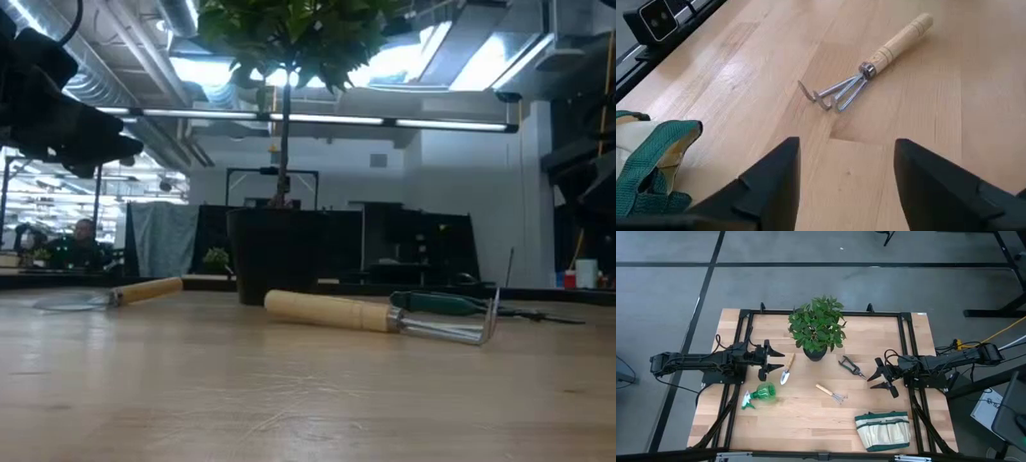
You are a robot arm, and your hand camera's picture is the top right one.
[INFO] farther of the spot at (666, 58) and the rake at (872, 66): The spot at (666, 58)
[INFO] the spot at (785, 23) camera range: 380 millimeters
[INFO] depth at the spot at (758, 155): 234 millimeters
[INFO] distance camera to the spot at (749, 119): 263 millimeters
[INFO] the spot at (679, 17) observed depth: 407 millimeters
[INFO] viewer distance to the spot at (703, 55): 354 millimeters
